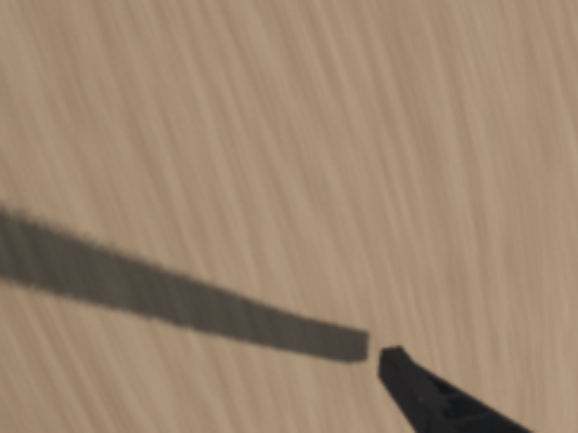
Estimate the camera's range to the spot at pixel (190,299). Measure in cm. -> 13.2 centimeters.
Camera-to-spot at pixel (3,55) range? Measure in cm. -> 11.0 centimeters.
how far away is the spot at pixel (148,242) from the spot at pixel (162,3)
Measure in cm. -> 5.4 centimeters.
Depth of the spot at pixel (148,242) from the viewer? Measure in cm. -> 12.7 centimeters.
